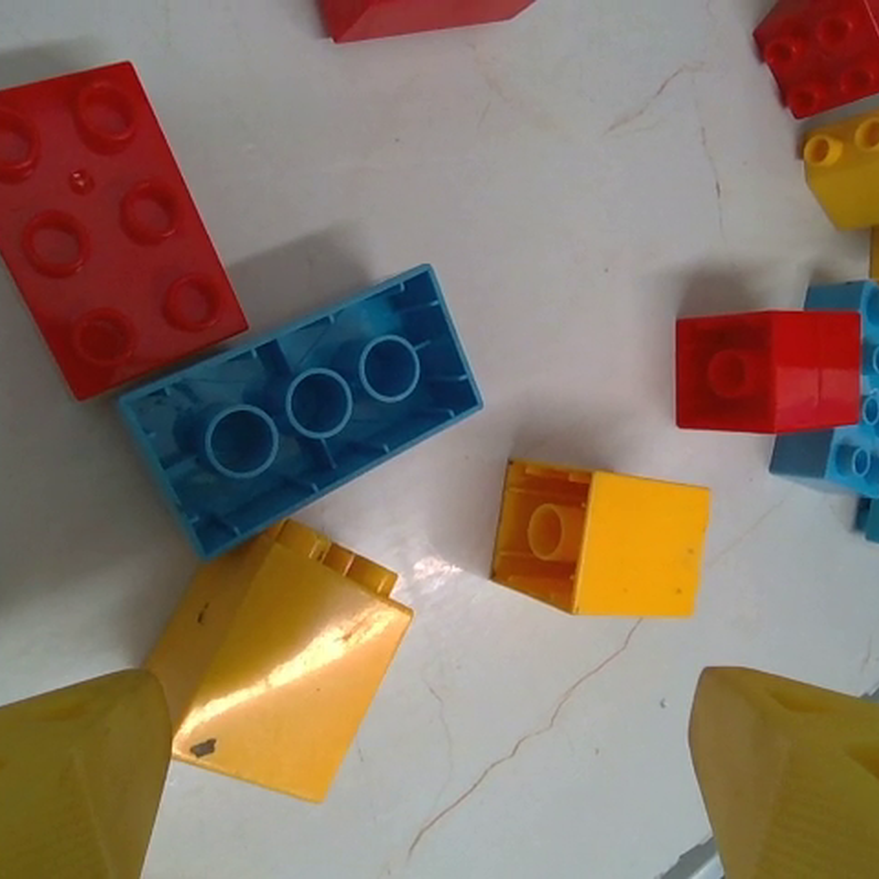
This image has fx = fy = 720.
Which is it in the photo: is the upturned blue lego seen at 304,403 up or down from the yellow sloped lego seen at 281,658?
Up.
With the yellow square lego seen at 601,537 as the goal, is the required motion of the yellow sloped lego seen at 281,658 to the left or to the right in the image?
Right.
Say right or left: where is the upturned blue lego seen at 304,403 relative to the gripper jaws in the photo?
Left.
